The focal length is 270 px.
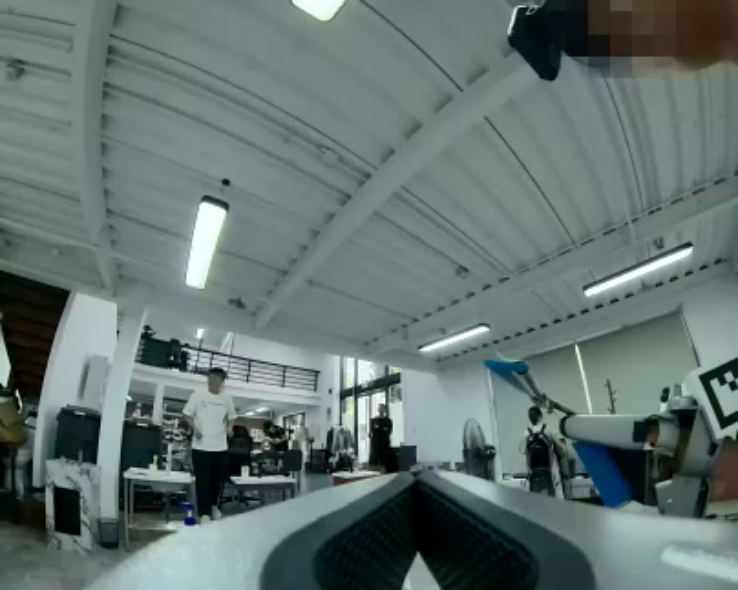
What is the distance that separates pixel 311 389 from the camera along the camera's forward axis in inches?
259.11

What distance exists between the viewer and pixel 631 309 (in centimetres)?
299.8

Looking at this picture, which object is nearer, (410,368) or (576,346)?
(576,346)

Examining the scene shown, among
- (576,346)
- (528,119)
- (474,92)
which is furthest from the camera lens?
(576,346)

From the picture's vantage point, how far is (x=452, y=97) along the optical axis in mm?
1379

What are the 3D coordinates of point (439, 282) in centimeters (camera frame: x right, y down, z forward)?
(77.5, -15.4, 301.2)

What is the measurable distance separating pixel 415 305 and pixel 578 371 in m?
2.906

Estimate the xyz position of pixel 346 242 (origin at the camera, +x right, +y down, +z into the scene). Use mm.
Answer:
(-206, -474, 2492)

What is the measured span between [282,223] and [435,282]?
5.566 ft

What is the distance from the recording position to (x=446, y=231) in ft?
7.583

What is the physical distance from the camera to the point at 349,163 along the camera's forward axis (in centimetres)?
181.0

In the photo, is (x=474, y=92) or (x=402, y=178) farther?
(x=402, y=178)

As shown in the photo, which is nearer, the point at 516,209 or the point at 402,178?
the point at 402,178

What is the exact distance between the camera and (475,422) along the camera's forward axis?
2.535 meters

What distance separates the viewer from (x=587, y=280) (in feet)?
9.219

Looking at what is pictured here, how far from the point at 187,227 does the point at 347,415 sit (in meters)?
4.972

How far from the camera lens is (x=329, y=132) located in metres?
1.614

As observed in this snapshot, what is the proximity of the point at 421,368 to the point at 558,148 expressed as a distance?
13.994ft

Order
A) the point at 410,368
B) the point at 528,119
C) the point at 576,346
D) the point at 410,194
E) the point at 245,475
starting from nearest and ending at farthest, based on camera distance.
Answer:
the point at 528,119
the point at 410,194
the point at 245,475
the point at 576,346
the point at 410,368

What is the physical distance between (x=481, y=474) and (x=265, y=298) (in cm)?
311.8

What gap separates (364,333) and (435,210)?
8.600 feet

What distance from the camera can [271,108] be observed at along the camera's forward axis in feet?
4.810

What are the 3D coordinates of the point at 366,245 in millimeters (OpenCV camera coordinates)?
(-28, -450, 2532)
